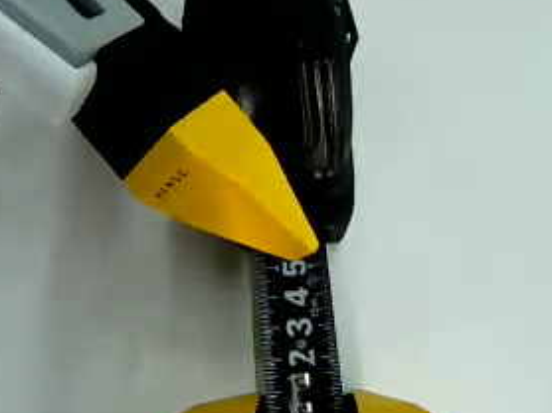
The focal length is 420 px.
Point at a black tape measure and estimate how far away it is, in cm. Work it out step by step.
Position in the image: (295, 334)
Edges: (255, 343), (336, 336)
Size in the image = √((336 - 255)² + (343 - 336)²) = 81 px
Real size ≈ 2.3 cm
Distance = focal length × real size / size in the image = 420 × 2.3 / 81 = 11.9 cm
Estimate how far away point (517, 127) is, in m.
0.168
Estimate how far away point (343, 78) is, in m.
0.119
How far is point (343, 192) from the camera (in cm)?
12.3
